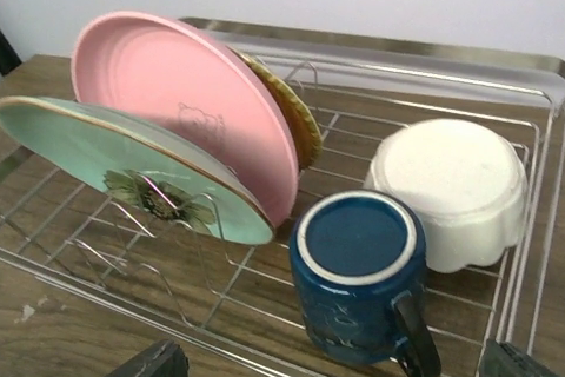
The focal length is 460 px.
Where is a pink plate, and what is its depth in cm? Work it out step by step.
Pixel: (144, 65)
Edges: (84, 30), (297, 166)
Size in the image = sqrt((297 - 84)^2 + (166 - 30)^2) = 253 px
Real size ≈ 17.7 cm
Depth = focal length * real size / size in the image = 460 * 17.7 / 253 = 32.2 cm
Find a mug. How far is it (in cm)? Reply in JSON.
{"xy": [358, 244], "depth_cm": 27.2}
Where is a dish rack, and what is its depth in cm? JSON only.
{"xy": [223, 297], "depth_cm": 38.6}
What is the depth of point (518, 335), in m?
0.34
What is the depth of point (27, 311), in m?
0.40
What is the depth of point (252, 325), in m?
0.37
